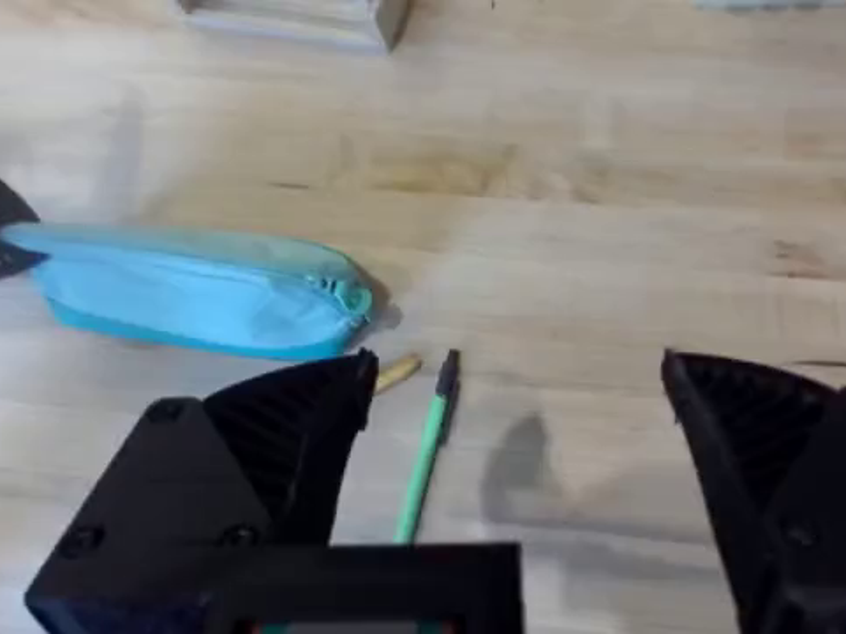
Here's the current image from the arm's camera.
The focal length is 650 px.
- the green pen distance from lens: 42.2 cm.
- real length of the bag: 22.7 cm.
- the bag camera distance: 39.1 cm.
